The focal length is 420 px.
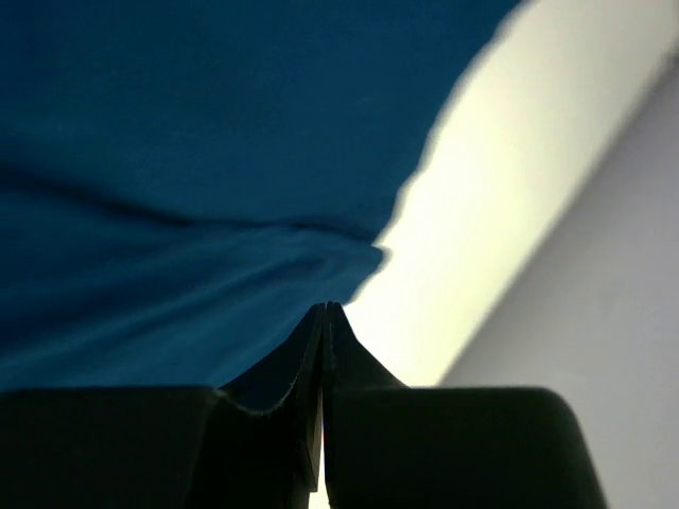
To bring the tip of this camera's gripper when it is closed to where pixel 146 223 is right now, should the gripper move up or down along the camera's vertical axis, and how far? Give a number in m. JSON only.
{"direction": "up", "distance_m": 0.034}

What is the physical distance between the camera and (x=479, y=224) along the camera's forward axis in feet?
1.108

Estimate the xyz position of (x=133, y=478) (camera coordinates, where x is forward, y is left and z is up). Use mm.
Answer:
(30, 15, -16)

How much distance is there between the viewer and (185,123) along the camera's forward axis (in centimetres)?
16.8

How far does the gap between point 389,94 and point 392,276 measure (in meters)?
0.133

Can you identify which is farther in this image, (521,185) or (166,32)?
(521,185)

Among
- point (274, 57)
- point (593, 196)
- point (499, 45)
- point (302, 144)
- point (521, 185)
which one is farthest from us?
point (593, 196)

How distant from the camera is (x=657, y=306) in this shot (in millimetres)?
386

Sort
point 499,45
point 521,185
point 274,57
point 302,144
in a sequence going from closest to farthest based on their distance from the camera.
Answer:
point 274,57
point 302,144
point 499,45
point 521,185

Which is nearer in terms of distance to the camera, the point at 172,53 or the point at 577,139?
the point at 172,53

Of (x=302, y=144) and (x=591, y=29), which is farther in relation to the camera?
(x=591, y=29)

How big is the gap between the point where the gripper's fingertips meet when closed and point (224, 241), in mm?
82

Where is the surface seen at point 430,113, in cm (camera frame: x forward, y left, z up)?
(23.9, -5.1, 8.2)

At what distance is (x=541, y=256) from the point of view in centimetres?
46.0

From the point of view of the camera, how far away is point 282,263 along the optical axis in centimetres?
23.3

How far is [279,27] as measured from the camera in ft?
0.553

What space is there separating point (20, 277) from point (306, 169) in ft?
0.426

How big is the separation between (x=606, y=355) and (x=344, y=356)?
0.409m

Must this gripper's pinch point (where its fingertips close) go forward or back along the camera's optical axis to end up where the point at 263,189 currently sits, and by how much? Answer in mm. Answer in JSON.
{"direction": "forward", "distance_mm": 55}

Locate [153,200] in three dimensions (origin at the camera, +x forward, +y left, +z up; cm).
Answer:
(17.7, 8.0, 2.4)

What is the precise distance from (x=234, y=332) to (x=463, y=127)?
0.188 metres

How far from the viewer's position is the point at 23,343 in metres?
0.174

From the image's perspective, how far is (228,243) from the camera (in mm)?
208

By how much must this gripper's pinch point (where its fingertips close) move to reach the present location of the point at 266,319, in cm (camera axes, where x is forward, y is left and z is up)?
(9.8, 3.9, -1.7)

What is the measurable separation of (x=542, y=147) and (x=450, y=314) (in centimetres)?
16.4

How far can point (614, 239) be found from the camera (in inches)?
16.59

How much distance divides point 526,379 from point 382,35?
387mm
